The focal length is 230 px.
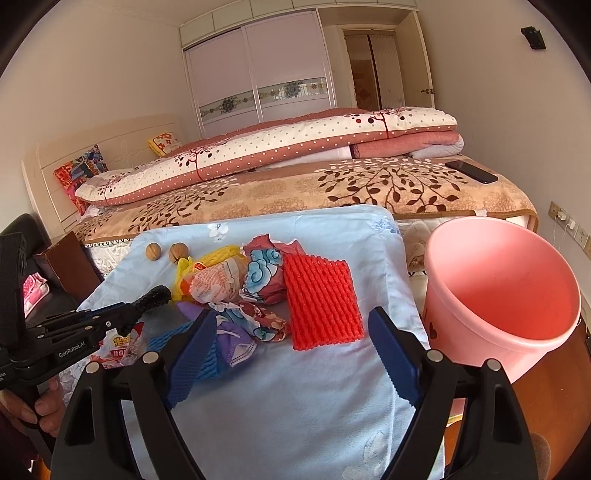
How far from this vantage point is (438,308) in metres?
0.18

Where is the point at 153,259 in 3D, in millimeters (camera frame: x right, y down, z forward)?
(-260, 16, 367)

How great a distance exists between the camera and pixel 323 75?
6.360 ft

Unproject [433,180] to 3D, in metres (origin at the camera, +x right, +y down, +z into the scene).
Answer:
(0.311, -0.156, 0.420)

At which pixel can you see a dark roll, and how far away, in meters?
(153,295), 0.192 meters

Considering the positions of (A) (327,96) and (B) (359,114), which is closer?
(B) (359,114)

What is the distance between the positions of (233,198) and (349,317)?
0.45m

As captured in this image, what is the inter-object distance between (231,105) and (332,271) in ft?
9.39

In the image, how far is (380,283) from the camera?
0.728 feet

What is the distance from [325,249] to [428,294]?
149 millimetres

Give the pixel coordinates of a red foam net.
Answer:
(321, 306)

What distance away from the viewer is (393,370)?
7.6 centimetres

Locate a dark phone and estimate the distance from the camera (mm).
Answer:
(470, 172), 414 mm

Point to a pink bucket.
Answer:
(499, 277)

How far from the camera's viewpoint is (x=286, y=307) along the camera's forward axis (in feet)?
0.75

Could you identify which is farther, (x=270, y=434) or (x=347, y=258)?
(x=347, y=258)

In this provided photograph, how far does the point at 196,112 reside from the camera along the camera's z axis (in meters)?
2.37

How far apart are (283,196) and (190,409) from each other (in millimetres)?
429

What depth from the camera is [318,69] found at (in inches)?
74.85

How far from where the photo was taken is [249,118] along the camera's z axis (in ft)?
7.79

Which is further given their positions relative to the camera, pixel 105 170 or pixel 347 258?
pixel 105 170
